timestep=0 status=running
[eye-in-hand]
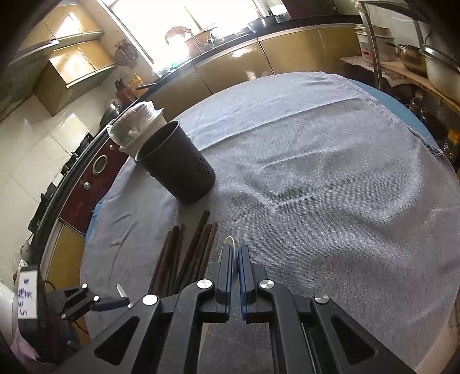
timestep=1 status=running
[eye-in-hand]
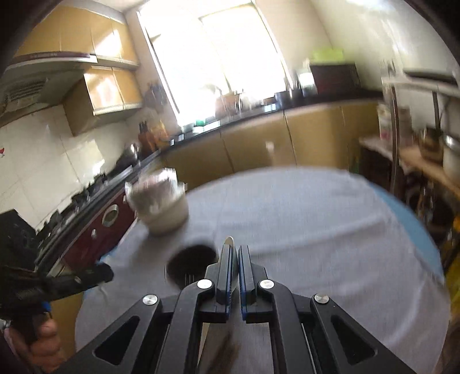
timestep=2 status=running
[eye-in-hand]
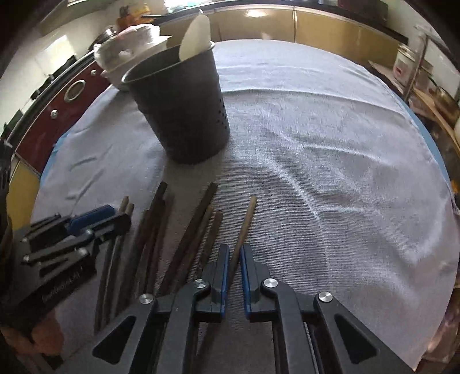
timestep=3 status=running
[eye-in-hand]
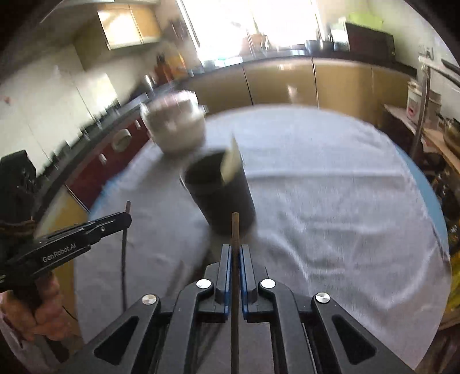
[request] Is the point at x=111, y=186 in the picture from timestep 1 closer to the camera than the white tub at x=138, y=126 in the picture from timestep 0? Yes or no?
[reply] no
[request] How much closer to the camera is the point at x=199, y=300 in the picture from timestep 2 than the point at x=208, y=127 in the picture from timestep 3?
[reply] 501 millimeters
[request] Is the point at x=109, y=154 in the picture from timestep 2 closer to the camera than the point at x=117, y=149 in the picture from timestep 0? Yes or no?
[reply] yes
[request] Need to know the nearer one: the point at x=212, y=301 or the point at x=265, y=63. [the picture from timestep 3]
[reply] the point at x=212, y=301
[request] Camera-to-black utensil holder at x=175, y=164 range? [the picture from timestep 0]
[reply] about 211 millimeters
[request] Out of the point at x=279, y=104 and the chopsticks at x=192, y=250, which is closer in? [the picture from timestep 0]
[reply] the chopsticks at x=192, y=250
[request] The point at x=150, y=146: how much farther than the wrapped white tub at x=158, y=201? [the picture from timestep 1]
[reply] about 1063 millimeters
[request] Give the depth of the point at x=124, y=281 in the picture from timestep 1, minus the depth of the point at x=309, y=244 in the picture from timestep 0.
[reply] 213 millimeters
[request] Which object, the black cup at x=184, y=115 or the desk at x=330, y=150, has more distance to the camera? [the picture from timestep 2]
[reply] the desk
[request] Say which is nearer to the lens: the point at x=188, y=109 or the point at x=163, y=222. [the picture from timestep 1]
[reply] the point at x=163, y=222
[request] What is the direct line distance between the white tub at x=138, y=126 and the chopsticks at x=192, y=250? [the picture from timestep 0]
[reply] about 394 millimeters
